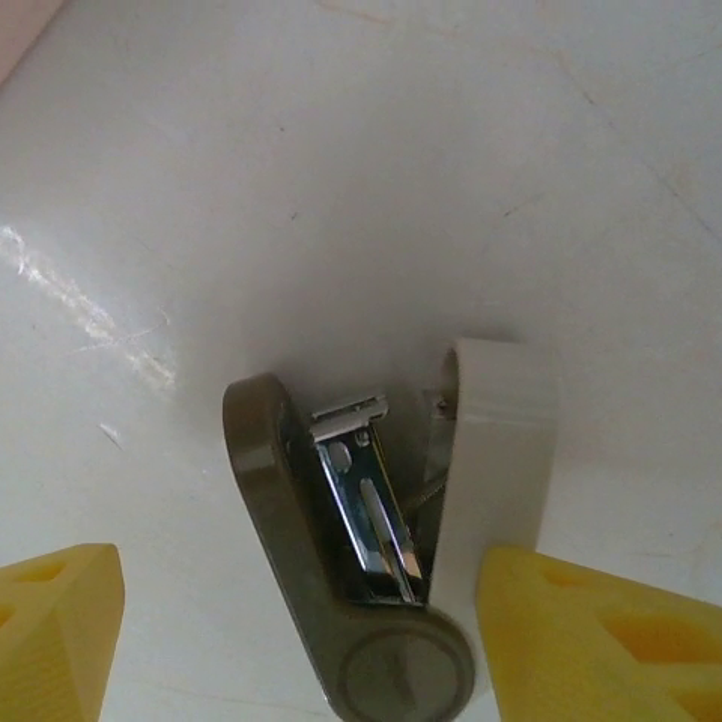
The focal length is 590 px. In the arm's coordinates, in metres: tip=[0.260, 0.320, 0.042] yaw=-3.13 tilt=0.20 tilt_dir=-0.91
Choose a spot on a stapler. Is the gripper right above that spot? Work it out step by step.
Stapler: at (385, 525)
Spot straight below the gripper: (300, 572)
Error right in the image: about 0.013 m
Error up in the image: about 0.006 m
Image right, in the arm's axes = (cos(yaw), sin(yaw)) = (cos(-3.13), sin(-3.13)) = (-1.000, -0.012)
Image up, in the arm's axes = (-sin(yaw), cos(yaw)) = (0.012, -1.000)
Move = error right * image right + error up * image up = 0.013 * (-1.000, -0.012) + 0.006 * (0.012, -1.000) = (-0.013, -0.006) m
New position = tip + move = (0.260, 0.320) + (-0.013, -0.006) = (0.247, 0.314) m
Length of the move = sqrt((-0.013)^2 + (-0.006)^2) = 0.014 m
Lined up (within 0.02 m)? 0.014 < 0.02, so yes
